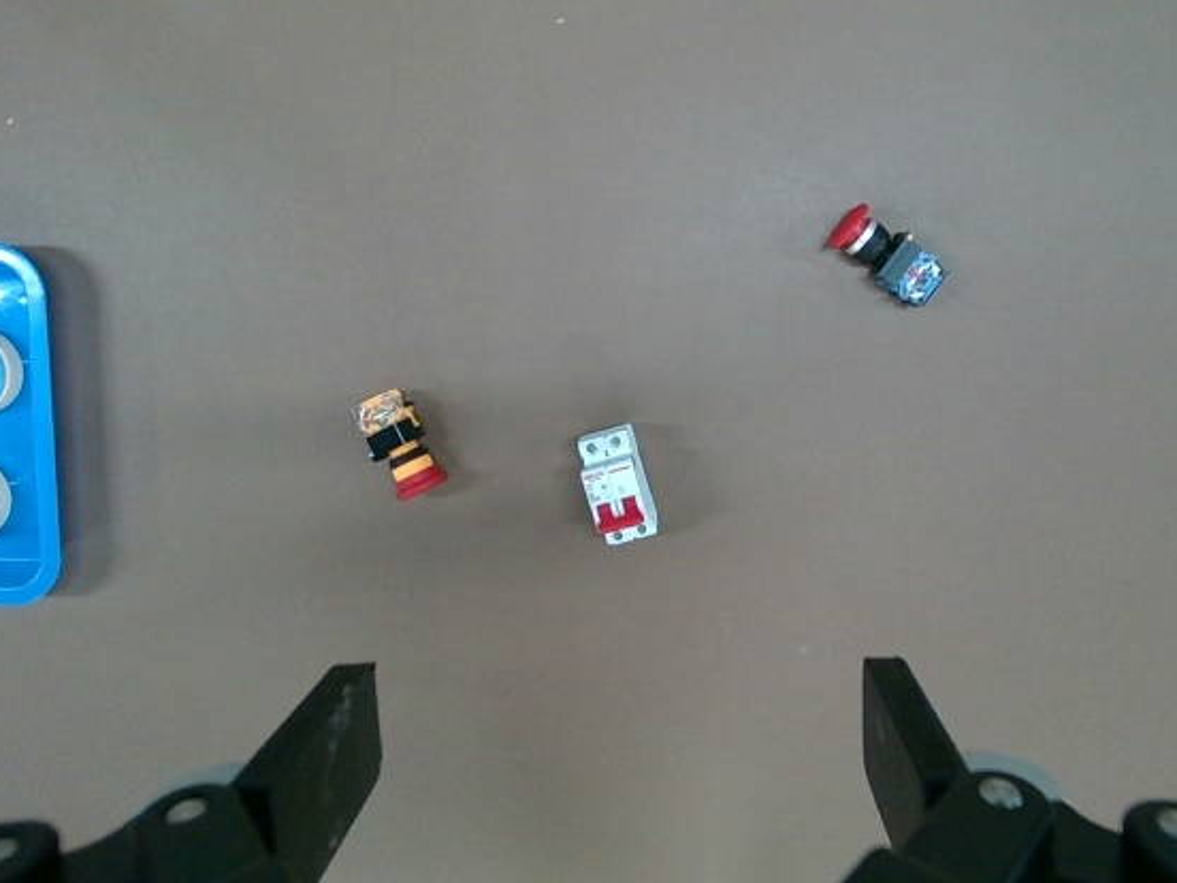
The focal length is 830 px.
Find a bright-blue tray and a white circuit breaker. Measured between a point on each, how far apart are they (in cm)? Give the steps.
Bright-blue tray: at (22, 547), depth ≈ 62.0 cm
White circuit breaker: at (615, 476), depth ≈ 55.0 cm
Gap across the image ≈ 46.0 cm
Depth gap = 62.0 - 55.0 = 7.0 cm
Total distance = sqrt(gap across the image^2 + depth gap^2) = sqrt(46.0^2 + 7.0^2) = 46.5 cm
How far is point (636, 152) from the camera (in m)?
0.588
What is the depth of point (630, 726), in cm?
63.4
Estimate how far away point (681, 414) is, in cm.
60.8
